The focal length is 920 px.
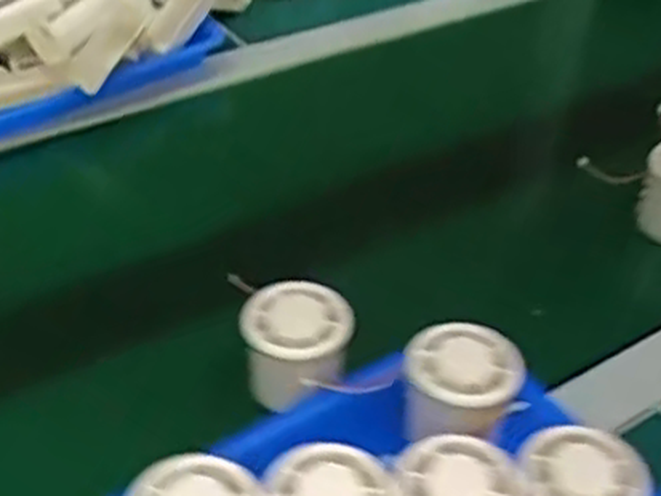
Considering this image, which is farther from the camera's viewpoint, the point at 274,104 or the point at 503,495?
the point at 274,104

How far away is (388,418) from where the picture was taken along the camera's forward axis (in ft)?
1.734

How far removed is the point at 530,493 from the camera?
421 millimetres

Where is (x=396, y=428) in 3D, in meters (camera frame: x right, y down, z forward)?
(0.038, 0.104, 0.530)

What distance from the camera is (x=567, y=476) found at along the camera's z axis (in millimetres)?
429

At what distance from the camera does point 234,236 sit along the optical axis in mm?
952

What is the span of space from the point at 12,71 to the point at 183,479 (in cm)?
45.7

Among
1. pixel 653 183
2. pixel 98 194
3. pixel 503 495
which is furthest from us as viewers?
pixel 98 194

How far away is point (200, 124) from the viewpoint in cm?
88.3

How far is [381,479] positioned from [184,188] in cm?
54.9

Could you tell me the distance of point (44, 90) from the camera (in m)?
0.723

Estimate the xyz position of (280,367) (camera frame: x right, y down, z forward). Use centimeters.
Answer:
(-2.7, 6.4, 49.8)

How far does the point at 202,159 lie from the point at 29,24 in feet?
0.715

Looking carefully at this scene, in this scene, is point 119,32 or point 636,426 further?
point 119,32

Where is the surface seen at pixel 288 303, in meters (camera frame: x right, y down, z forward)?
(-0.023, 0.031, 0.522)

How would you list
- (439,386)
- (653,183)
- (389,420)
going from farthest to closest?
(653,183) → (389,420) → (439,386)

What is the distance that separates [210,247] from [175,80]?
19.4 centimetres

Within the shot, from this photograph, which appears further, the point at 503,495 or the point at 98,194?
the point at 98,194

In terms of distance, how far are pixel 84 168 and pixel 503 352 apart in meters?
0.532

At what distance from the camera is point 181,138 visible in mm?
889

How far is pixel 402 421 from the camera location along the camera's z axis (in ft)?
1.721

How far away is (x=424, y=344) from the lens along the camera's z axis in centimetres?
49.5

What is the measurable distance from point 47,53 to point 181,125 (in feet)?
0.538
